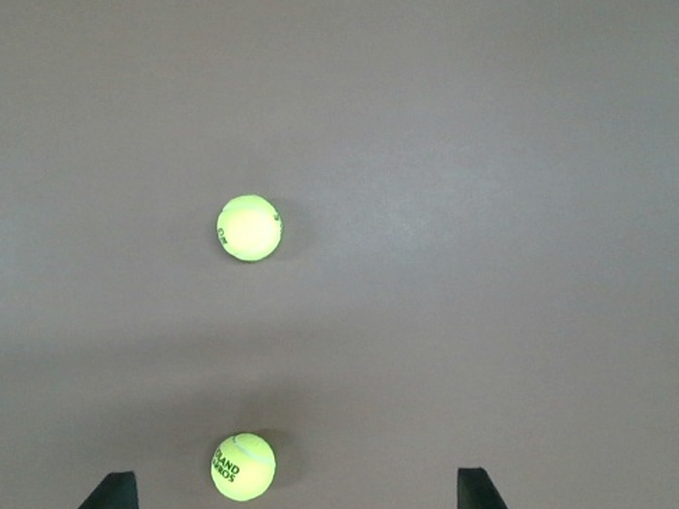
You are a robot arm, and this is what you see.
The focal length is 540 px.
Work out how far the point at x=438, y=305 is from the camera's viewpoint.
Approx. 603 millimeters.
Report the depth value at the point at x=32, y=383.
Approx. 590 millimeters.
Does the gap between the lens and the point at x=328, y=378 exceed 200 millimeters? Write 1 for yes and 0 for no.
1
Compute the depth of the point at x=604, y=176 in camera coordinates.
Approx. 609 millimeters.
How far does the camera sit from the point at x=259, y=48?
Approx. 599 millimeters.
